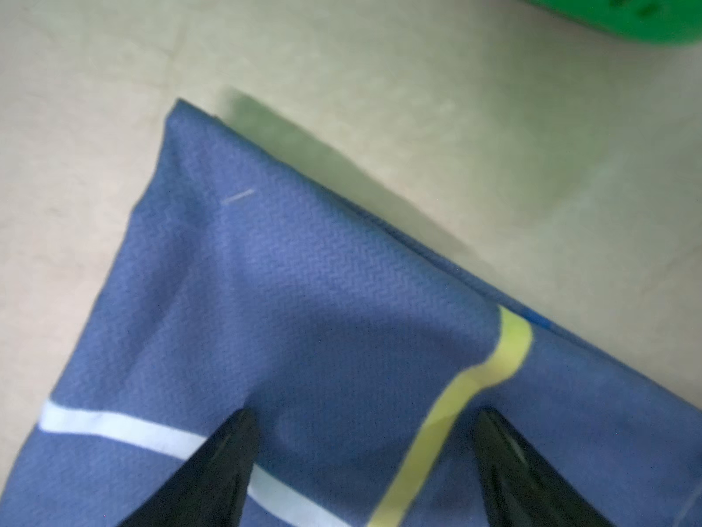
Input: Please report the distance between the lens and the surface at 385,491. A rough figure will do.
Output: 10 centimetres or so.
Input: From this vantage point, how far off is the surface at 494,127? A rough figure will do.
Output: Roughly 9 centimetres from the viewpoint.
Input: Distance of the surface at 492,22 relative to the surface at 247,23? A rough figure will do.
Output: Best guess: 7 centimetres.
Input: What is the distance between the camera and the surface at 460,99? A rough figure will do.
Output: Looks like 9 centimetres.
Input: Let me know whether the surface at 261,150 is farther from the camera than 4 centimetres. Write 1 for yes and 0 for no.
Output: 1
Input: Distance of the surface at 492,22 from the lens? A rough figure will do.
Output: Looks like 9 centimetres.
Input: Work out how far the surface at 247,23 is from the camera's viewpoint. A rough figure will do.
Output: I'd say 9 centimetres.
